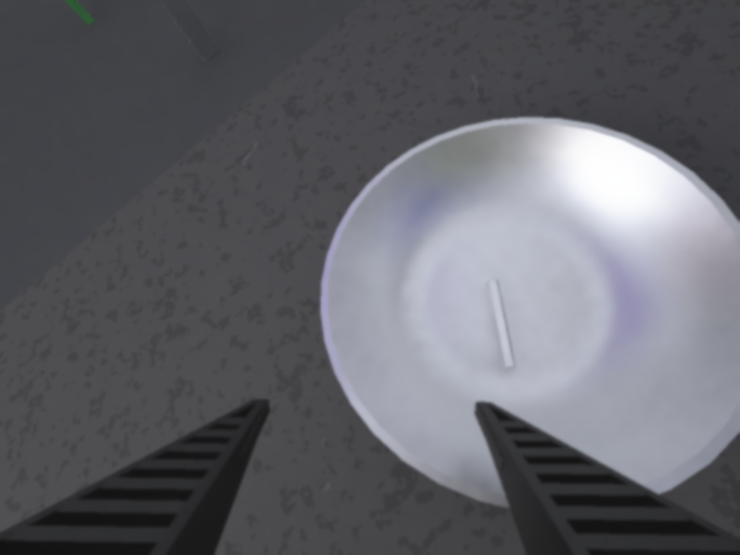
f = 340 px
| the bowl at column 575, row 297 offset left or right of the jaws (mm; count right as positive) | 81 |
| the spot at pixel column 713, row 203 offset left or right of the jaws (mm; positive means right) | 112 |
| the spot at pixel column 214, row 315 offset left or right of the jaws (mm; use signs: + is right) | -85 |
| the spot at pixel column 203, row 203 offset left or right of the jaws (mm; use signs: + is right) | -108 |
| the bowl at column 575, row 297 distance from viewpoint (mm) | 137 |
